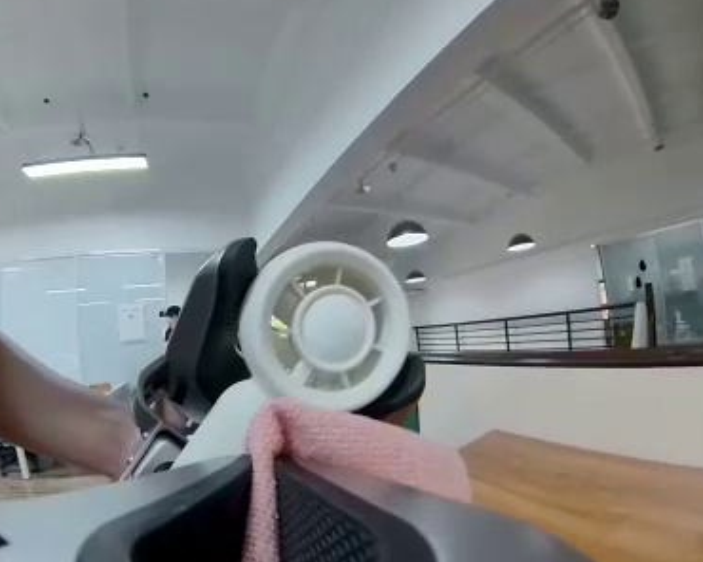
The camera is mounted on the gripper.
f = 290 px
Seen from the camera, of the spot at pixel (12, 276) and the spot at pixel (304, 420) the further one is the spot at pixel (12, 276).
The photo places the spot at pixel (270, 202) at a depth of 288 centimetres.
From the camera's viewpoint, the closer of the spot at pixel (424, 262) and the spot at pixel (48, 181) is the spot at pixel (48, 181).
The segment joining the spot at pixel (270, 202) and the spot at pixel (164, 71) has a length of 174 centimetres.
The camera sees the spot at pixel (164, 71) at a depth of 212 centimetres.
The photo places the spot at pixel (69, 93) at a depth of 179 centimetres.
